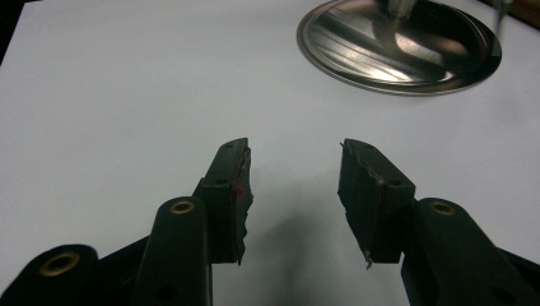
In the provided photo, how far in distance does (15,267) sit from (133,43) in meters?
0.184

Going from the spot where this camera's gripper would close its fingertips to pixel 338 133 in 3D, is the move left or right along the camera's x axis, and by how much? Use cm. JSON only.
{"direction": "right", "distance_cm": 2.9}

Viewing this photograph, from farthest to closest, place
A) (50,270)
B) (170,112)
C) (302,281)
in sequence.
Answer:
(170,112)
(302,281)
(50,270)

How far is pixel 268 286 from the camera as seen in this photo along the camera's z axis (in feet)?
0.356

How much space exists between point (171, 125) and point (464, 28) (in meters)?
0.225

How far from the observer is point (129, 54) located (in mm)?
222

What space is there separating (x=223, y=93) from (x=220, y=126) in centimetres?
3.1

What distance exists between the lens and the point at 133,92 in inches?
7.51

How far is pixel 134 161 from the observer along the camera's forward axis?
0.152 m

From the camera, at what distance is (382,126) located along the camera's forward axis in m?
0.158

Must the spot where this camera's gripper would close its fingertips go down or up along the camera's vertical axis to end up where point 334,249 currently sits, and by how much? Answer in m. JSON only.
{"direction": "down", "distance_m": 0.038}

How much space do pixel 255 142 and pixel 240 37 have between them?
0.381ft

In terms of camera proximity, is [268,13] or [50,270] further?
[268,13]

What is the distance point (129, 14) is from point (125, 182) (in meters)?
0.205

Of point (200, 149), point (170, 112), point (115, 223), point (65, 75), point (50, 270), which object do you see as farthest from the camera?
point (65, 75)

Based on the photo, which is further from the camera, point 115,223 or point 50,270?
point 115,223

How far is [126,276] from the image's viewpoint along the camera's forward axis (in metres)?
0.062

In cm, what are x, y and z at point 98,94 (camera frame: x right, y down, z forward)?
(-11.9, -4.1, 19.1)

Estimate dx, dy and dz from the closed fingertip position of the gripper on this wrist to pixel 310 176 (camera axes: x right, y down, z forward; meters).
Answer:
(0.010, 0.010, 0.028)

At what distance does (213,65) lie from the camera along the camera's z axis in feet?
0.673

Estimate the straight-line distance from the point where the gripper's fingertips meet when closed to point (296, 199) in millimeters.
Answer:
29

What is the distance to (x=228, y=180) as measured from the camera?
2.97 inches

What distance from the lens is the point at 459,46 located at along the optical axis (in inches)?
7.72

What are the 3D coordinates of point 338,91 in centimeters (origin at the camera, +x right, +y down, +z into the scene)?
(4.4, -4.0, 18.0)

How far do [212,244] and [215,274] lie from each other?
4.5 centimetres

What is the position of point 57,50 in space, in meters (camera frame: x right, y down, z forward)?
(-0.179, -0.087, 0.232)
